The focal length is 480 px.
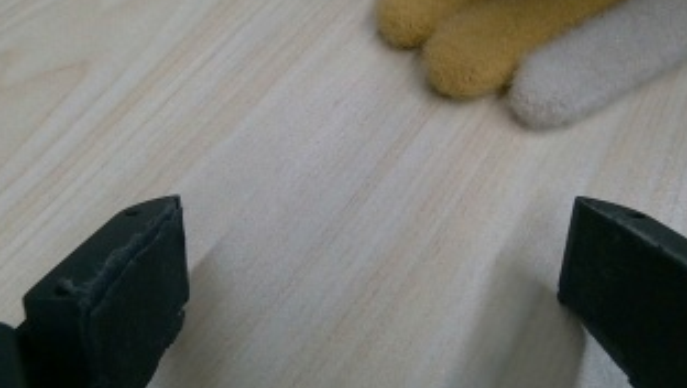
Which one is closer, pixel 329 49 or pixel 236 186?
pixel 236 186

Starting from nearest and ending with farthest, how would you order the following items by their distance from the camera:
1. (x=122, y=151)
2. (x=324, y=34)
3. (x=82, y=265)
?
(x=82, y=265), (x=122, y=151), (x=324, y=34)

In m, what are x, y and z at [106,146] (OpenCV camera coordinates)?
(-0.060, -0.012, 0.119)

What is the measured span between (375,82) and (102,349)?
95 mm

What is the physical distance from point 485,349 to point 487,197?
0.036m

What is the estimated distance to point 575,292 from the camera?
9.5cm

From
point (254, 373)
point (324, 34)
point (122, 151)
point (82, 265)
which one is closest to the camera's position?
point (82, 265)

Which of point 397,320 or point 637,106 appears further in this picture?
point 637,106

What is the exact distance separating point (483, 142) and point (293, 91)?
51 millimetres

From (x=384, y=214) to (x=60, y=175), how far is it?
0.079 meters

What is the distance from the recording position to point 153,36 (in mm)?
137

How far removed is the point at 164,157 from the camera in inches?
4.65

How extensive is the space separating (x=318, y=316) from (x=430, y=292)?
2.5 centimetres

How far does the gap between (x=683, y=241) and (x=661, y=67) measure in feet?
0.250

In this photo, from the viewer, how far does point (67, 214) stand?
0.361ft

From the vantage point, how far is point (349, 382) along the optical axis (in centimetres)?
9.5

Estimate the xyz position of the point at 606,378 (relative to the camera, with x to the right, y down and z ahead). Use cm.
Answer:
(5.3, 3.7, 9.6)

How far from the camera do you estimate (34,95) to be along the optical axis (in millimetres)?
126

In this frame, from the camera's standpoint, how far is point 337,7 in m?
0.144

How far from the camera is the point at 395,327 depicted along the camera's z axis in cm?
10.0

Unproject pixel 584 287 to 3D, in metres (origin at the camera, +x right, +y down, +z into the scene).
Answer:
(0.042, 0.016, 0.083)

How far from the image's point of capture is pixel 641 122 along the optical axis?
0.413 ft
